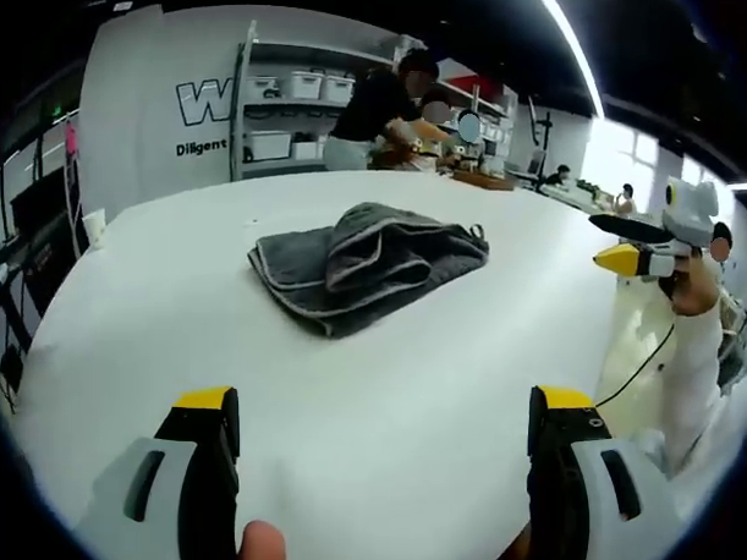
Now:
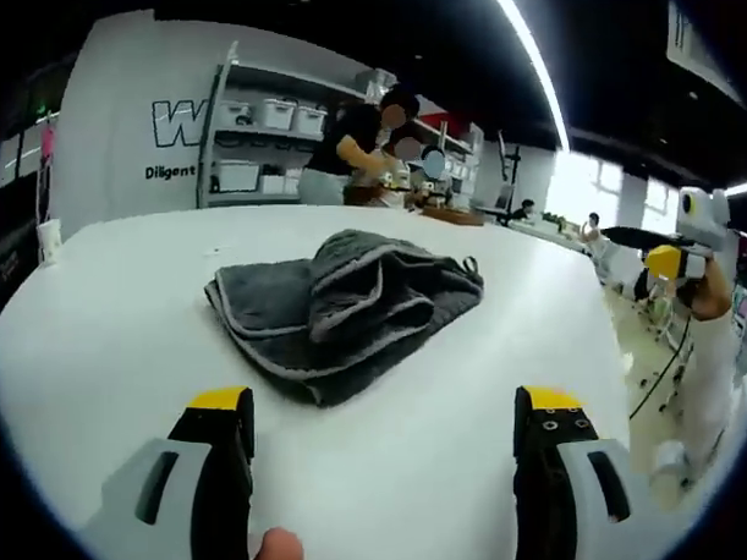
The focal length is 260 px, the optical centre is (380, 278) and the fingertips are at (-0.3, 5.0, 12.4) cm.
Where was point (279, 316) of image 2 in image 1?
[306, 273]
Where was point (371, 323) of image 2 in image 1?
[371, 279]
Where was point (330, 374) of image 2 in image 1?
[339, 314]
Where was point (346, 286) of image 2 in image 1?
[353, 251]
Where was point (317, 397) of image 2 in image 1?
[328, 331]
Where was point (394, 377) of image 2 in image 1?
[390, 320]
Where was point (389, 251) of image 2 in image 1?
[390, 223]
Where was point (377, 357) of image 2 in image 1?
[376, 304]
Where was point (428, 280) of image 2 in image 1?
[431, 245]
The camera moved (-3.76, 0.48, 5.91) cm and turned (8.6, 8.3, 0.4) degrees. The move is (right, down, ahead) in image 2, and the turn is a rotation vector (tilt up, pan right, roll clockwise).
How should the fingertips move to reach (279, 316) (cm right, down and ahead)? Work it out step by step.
Match in image 1: (306, 273)
Lens distortion: too large to triangulate
Estimated depth ≈ 20.4 cm
Right of the camera ≈ -8.5 cm
Down from the camera ≈ 3.2 cm
From the fingertips = (right, down, depth) − fingertips = (-8.5, 3.2, 20.4) − (-0.3, 5.0, 12.4) = (-8.2, -1.8, 8.0) cm
Would closing now pinch that exact spot? no
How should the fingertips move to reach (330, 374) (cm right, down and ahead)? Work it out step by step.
Match in image 1: (339, 314)
Lens distortion: too large to triangulate
Estimated depth ≈ 16.3 cm
Right of the camera ≈ -3.3 cm
Down from the camera ≈ 6.4 cm
From the fingertips = (right, down, depth) − fingertips = (-3.3, 6.4, 16.3) − (-0.3, 5.0, 12.4) = (-3.0, 1.4, 3.9) cm
Would closing now pinch that exact spot? no
